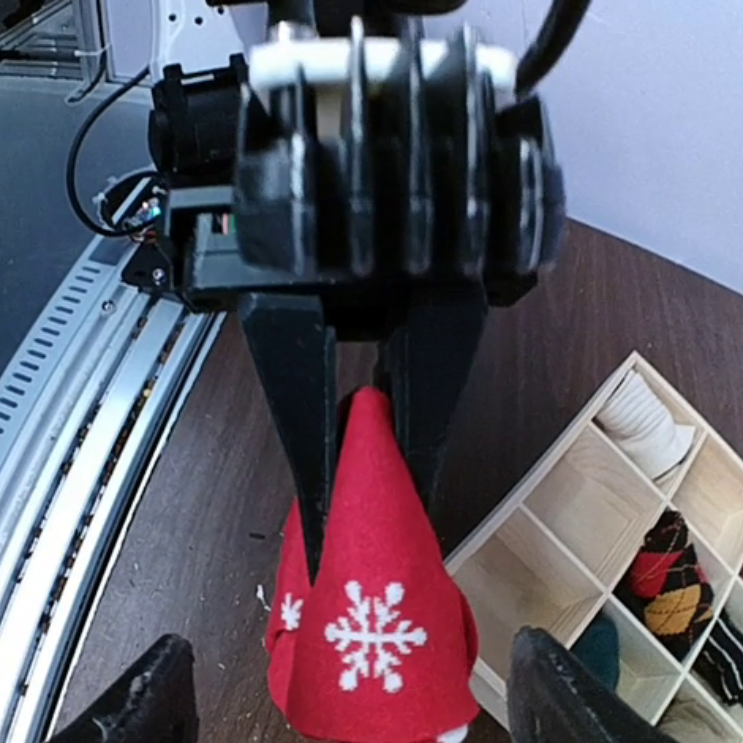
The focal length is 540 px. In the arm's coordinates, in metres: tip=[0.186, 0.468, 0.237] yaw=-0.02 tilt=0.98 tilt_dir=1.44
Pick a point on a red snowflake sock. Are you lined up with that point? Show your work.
Red snowflake sock: at (370, 617)
Spot straight below the gripper: (342, 666)
Offset right in the image ≈ 0.006 m
Offset up in the image ≈ 0.011 m
Image right, in the arm's axes = (cos(yaw), sin(yaw)) = (cos(-0.02), sin(-0.02)) = (1.000, -0.020)
Image up, in the arm's axes = (-sin(yaw), cos(yaw)) = (0.020, 1.000)
Move = offset right × image right + offset up × image up = 0.006 × (1.000, -0.020) + 0.011 × (0.020, 1.000) = (0.006, 0.011) m
Goal = tip + move = (0.186, 0.468) + (0.006, 0.011) = (0.192, 0.479) m
Length of the move = √(0.006² + 0.011²) = 0.013 m
Lined up (within 0.02 m)? 0.013 < 0.02, so yes
